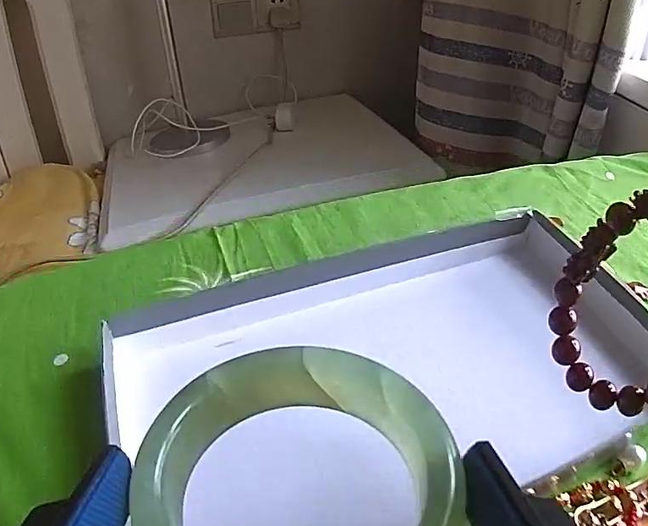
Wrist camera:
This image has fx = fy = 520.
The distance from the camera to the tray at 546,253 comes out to 0.341 meters.
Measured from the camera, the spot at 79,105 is 0.890 meters away.
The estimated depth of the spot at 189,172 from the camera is 0.824 meters.
